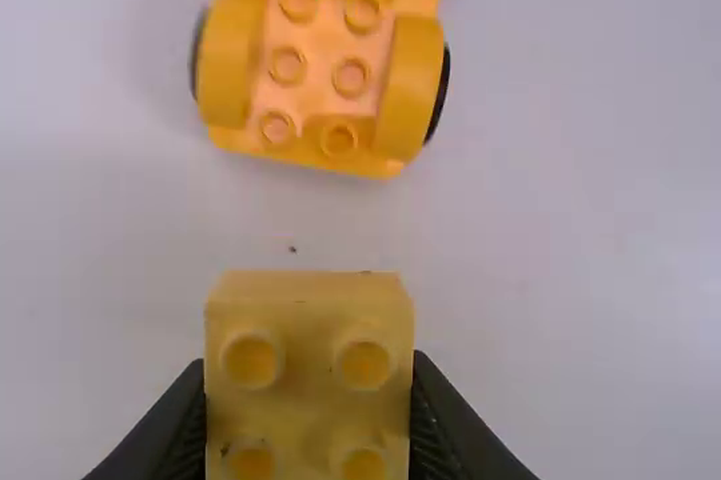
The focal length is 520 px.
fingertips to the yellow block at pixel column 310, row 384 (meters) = 0.02
